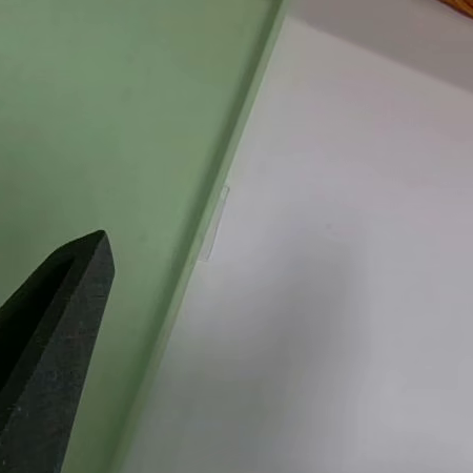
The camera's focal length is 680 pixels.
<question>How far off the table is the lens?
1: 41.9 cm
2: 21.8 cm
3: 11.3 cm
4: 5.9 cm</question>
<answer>2: 21.8 cm</answer>
